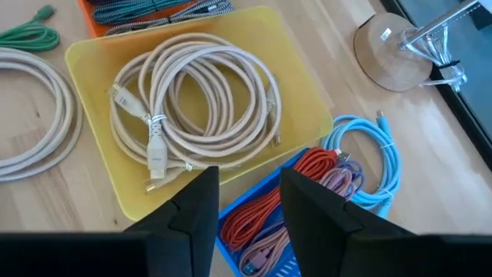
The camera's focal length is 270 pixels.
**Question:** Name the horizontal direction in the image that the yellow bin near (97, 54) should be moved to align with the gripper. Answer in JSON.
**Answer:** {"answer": "right"}

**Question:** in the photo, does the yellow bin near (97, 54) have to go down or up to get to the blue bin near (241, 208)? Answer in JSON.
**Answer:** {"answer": "down"}

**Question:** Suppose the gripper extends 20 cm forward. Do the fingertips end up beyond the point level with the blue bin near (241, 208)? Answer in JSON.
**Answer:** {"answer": true}

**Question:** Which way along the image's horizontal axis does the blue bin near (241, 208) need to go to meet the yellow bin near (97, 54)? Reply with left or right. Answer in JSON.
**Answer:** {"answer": "left"}

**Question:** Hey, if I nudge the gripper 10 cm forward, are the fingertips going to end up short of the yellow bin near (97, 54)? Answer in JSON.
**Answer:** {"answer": true}

